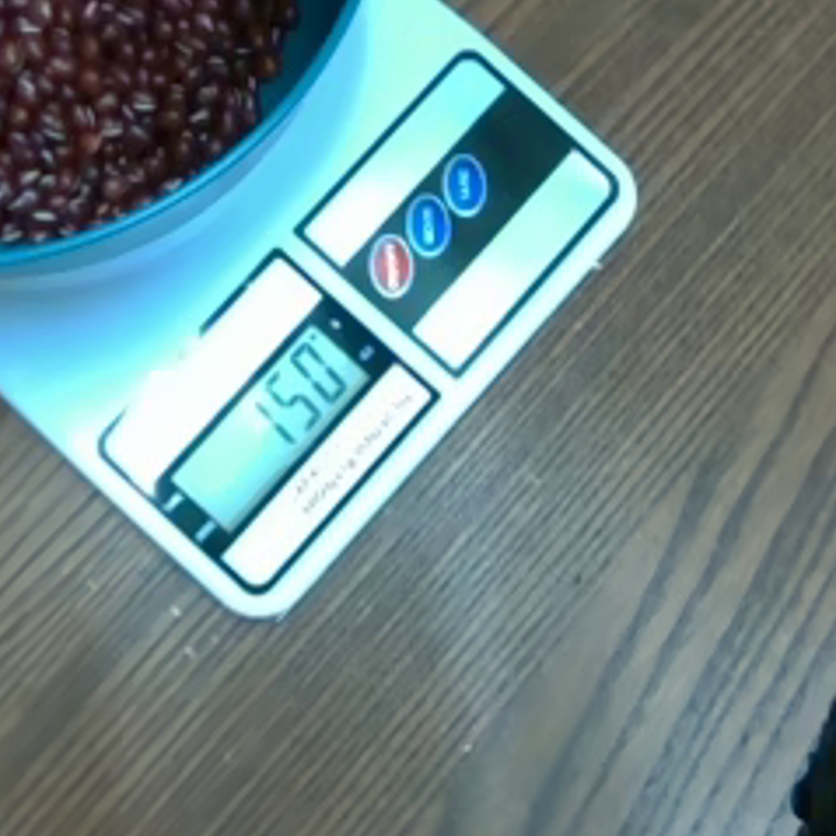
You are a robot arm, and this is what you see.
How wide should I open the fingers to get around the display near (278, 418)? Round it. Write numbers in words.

Two centimetres

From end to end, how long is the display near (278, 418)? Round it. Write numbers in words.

Five centimetres

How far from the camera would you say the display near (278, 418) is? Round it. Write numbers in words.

Twenty-eight centimetres

